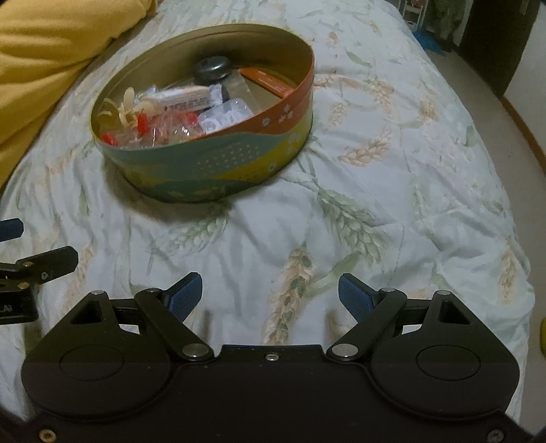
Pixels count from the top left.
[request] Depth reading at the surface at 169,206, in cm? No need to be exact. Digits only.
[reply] 22
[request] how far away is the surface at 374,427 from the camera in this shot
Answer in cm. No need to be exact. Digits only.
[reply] 3
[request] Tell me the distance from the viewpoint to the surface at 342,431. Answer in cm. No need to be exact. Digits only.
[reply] 3
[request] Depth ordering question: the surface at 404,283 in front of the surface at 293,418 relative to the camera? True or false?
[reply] False.
